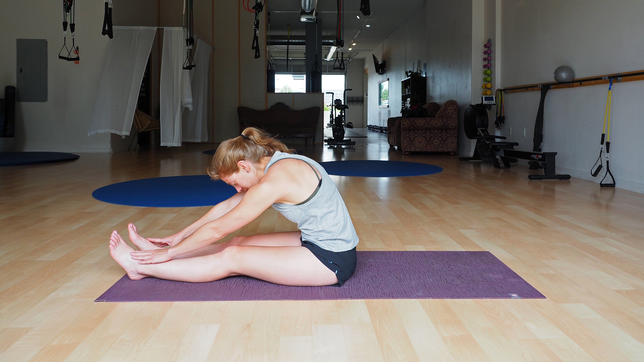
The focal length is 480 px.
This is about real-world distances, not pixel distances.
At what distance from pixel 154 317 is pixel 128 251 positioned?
1.25 feet

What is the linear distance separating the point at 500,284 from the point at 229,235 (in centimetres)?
150

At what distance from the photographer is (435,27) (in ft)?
33.0

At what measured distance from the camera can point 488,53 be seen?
292 inches

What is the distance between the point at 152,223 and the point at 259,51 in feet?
20.4

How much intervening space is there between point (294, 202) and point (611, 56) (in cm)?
434

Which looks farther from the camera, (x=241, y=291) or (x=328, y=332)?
(x=241, y=291)

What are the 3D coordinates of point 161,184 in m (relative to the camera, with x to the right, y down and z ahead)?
(-1.57, 0.03, 4.70)

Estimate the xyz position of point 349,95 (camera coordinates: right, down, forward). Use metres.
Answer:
(1.34, -4.21, 23.36)

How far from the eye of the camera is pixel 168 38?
7.68 meters

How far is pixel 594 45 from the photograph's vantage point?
16.1 feet

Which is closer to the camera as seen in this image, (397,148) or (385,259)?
(385,259)

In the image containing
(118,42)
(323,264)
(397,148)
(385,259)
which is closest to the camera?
(323,264)

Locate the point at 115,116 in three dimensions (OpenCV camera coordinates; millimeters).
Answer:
(-3230, -1009, 7473)

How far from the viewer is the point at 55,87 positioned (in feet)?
27.1

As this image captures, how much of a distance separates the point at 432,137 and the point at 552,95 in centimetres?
266

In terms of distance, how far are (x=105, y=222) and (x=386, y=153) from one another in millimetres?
6392

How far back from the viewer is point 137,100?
7473mm

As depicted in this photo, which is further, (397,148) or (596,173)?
(397,148)

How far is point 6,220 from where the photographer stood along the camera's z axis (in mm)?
3088

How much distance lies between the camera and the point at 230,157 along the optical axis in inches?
66.7

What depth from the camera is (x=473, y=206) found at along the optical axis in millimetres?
3686

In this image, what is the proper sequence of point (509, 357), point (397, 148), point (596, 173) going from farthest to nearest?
point (397, 148) > point (596, 173) > point (509, 357)
